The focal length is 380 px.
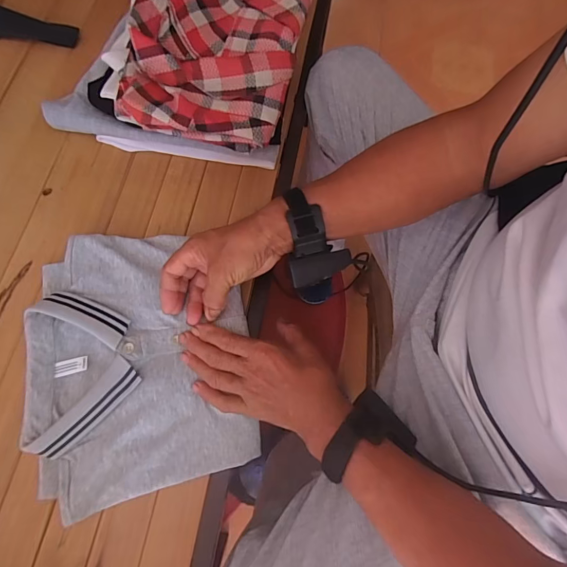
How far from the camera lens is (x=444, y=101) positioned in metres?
1.045

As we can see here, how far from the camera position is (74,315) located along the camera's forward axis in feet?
1.414

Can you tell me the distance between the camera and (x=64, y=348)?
1.427ft

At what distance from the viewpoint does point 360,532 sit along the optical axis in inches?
14.97

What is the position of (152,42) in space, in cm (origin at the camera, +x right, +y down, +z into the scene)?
(-15.9, -29.2, 42.7)

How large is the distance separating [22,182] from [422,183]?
1.661 feet

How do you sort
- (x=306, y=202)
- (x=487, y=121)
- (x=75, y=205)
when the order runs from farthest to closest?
(x=75, y=205) → (x=306, y=202) → (x=487, y=121)

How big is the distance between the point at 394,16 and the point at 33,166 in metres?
1.120

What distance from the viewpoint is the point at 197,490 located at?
41.4 cm

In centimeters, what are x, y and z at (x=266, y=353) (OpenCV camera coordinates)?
(-1.8, 7.0, 40.5)

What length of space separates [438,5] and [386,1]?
0.188m

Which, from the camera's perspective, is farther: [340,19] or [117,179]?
[340,19]

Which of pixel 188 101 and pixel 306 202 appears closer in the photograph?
pixel 306 202

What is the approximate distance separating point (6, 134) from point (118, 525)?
516 millimetres

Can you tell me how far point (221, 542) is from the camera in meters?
0.733

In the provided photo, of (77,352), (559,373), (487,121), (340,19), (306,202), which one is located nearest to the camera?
(559,373)

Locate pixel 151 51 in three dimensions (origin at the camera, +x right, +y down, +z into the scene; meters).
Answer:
(-0.160, -0.285, 0.432)

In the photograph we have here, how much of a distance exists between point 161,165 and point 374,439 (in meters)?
0.420

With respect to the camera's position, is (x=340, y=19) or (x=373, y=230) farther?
(x=340, y=19)

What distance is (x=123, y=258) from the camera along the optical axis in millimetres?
450

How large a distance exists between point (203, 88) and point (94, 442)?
0.419m

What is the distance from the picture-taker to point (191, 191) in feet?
1.638

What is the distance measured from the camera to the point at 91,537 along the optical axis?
408 mm
